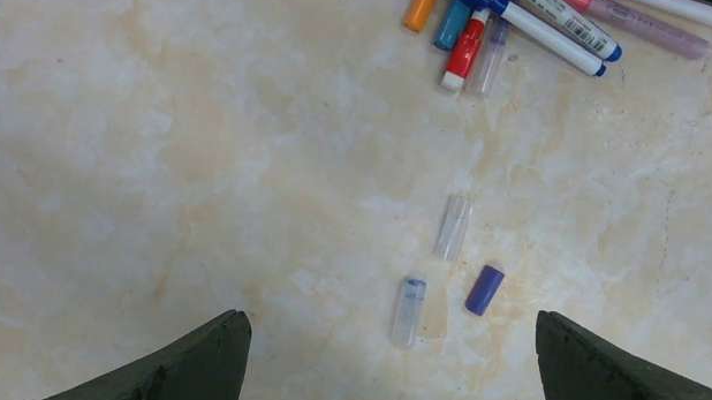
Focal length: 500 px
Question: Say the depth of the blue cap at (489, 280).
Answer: 0.307 meters.

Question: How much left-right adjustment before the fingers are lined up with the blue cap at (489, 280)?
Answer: 0.060 meters to the right.

